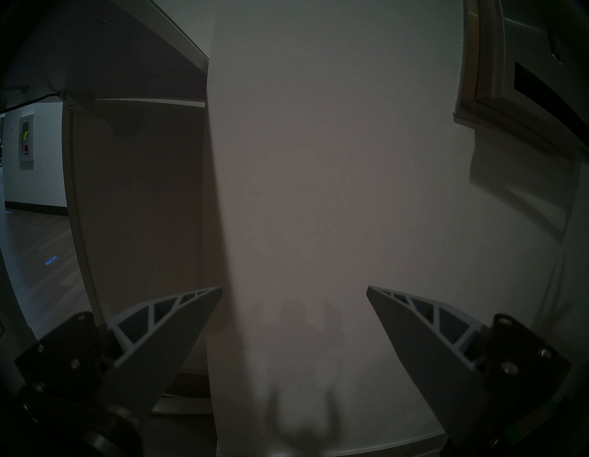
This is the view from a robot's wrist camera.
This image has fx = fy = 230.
Which of point x=133, y=226 and point x=270, y=76 is the camera farther from? Point x=133, y=226.
Given 60 cm, is point x=385, y=214 nearer the camera than that? True or false? True.
Point x=291, y=272 is how far from the camera? A rough figure will do. About 26 cm.
